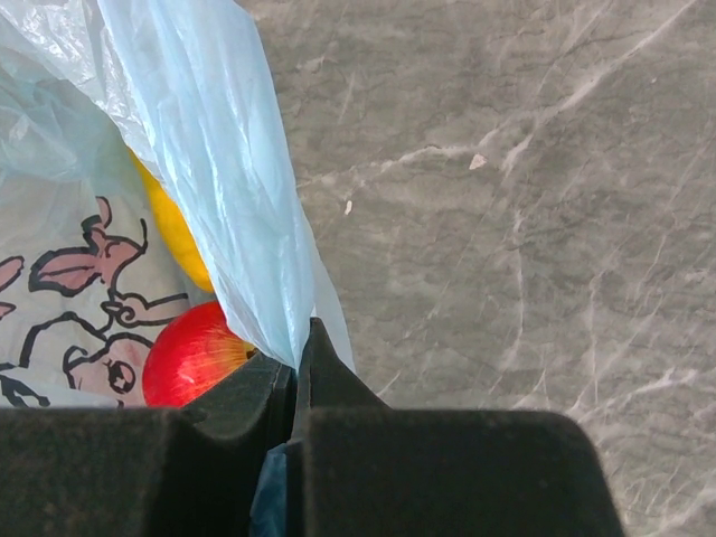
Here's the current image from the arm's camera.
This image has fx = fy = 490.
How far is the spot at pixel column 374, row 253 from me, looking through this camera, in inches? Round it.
About 11 inches

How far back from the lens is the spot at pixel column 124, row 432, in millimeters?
About 32 millimeters

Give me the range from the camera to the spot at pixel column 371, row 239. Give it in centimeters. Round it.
About 28 centimeters

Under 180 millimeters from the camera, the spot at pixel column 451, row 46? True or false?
False

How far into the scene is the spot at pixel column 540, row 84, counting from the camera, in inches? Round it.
About 9 inches

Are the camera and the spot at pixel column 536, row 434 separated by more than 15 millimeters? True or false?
True

